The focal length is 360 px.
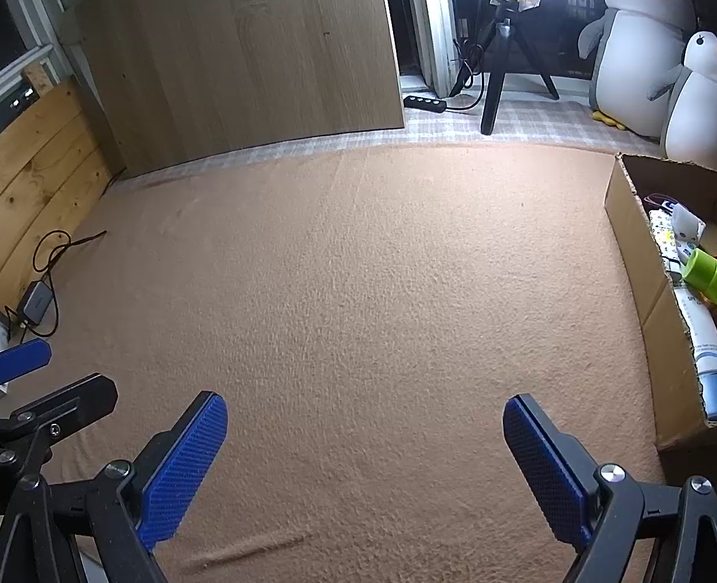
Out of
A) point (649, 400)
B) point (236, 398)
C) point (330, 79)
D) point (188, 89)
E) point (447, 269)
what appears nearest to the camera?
point (649, 400)

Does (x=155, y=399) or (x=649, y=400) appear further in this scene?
(x=155, y=399)

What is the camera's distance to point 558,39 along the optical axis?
40.6 cm

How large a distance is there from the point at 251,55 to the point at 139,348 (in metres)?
0.413

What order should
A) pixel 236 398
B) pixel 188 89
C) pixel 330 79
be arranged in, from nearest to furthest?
pixel 236 398 → pixel 330 79 → pixel 188 89

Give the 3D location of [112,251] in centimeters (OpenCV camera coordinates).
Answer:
(-37.5, -6.2, 45.2)

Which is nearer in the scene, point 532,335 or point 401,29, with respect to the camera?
point 532,335

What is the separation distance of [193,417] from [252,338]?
0.212 metres

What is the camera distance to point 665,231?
0.213 metres

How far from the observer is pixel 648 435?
17.4cm

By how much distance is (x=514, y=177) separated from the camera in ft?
1.150

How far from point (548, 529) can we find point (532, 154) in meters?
0.384

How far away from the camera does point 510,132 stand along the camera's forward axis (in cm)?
41.1

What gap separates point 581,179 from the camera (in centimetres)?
33.0

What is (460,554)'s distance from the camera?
16.8 centimetres

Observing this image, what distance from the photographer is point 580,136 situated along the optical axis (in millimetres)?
383

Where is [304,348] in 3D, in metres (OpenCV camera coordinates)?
(-0.043, 0.045, 0.282)

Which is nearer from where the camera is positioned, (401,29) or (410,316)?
(410,316)

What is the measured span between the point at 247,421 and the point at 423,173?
30.9cm

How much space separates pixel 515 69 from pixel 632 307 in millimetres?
458

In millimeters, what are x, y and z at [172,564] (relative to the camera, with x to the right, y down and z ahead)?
(-144, 207, 187)

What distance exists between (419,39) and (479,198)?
1.039 ft

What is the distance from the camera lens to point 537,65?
409 mm
